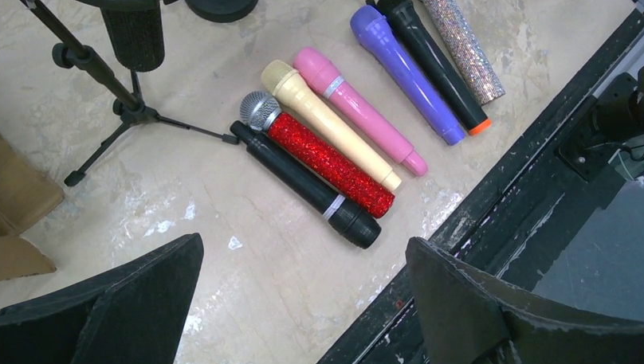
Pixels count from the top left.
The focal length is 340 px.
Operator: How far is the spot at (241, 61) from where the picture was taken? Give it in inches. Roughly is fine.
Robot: 19 inches
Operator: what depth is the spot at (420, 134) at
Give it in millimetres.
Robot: 501 millimetres
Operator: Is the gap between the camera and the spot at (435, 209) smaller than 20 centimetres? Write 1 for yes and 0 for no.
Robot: 0
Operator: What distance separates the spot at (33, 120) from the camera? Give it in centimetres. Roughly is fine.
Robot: 43 centimetres
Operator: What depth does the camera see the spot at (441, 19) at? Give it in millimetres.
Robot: 510 millimetres
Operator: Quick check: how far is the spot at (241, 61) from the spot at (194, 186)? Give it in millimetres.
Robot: 188 millimetres
